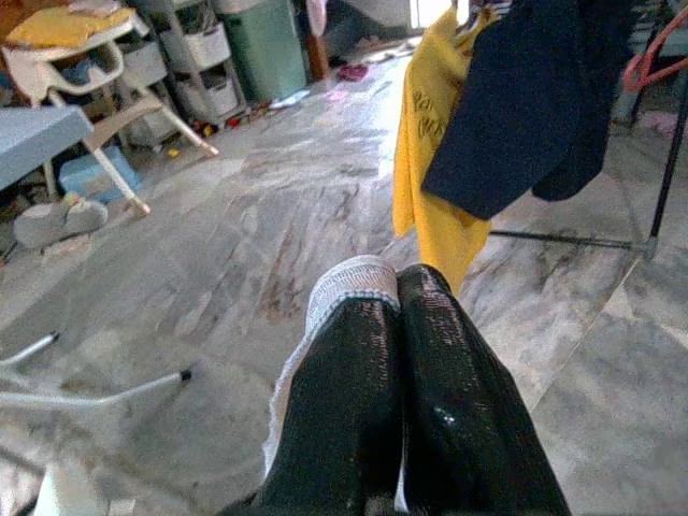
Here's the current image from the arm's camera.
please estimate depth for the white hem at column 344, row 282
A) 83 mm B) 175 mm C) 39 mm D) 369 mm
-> A) 83 mm
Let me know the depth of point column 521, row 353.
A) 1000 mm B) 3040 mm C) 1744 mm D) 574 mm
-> A) 1000 mm
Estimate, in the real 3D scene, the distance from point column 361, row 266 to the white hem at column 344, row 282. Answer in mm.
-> 9 mm
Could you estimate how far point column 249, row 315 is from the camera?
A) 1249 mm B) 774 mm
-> A) 1249 mm
